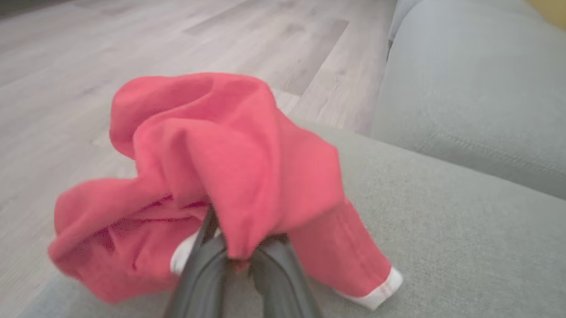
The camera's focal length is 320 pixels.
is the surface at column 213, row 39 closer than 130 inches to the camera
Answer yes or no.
Yes
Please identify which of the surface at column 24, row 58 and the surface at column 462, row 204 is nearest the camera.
The surface at column 462, row 204
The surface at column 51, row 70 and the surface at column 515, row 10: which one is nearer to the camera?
The surface at column 51, row 70
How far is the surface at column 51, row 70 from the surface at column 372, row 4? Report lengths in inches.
96.6 inches
